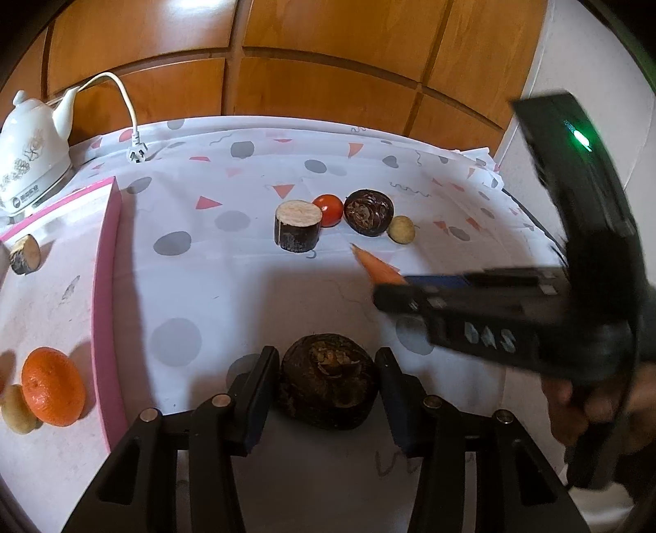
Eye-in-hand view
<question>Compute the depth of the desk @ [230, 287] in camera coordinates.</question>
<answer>150 mm.</answer>
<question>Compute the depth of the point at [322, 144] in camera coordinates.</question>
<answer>318 mm.</answer>
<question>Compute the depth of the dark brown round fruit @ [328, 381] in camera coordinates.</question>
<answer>97 mm.</answer>
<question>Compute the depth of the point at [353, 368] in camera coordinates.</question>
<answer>101 mm.</answer>
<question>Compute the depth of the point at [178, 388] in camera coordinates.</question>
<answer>101 mm.</answer>
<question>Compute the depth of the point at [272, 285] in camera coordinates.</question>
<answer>159 mm.</answer>
